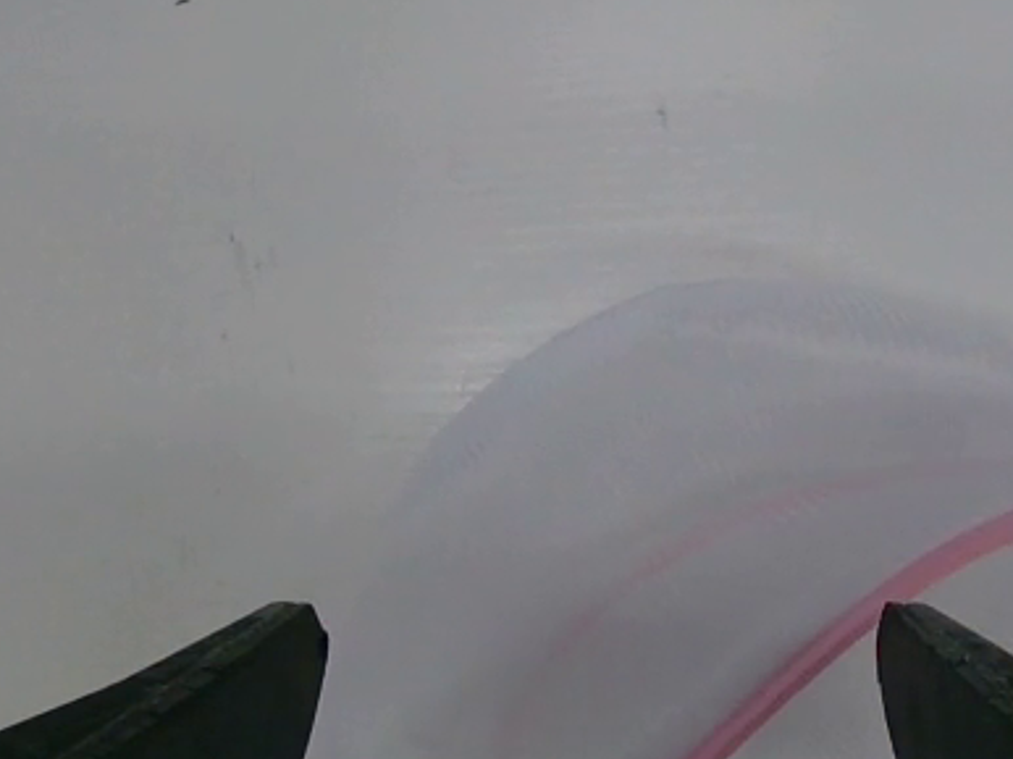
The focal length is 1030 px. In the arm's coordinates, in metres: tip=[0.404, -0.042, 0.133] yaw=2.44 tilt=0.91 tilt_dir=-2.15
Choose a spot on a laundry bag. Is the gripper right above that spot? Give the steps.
Laundry bag: at (604, 728)
Where the gripper would land: (681, 578)
Error right in the picture ≈ -0.020 m
Error up in the picture ≈ -0.039 m
Picture right, in the arm's axes = (cos(yaw), sin(yaw)) = (cos(2.44), sin(2.44)) = (-0.764, 0.645)
Picture up, in the arm's axes = (-sin(yaw), cos(yaw)) = (-0.645, -0.764)
Move = error right × picture right + error up × picture up = -0.020 × (-0.764, 0.645) + (-0.039) × (-0.645, -0.764) = (0.040, 0.017) m
Goal = tip + move = (0.404, -0.042) + (0.040, 0.017) = (0.444, -0.025) m
Distance to move = √(0.040² + 0.017²) = 0.043 m
Lined up (within 0.02 m)? 0.043 ≥ 0.02, so no
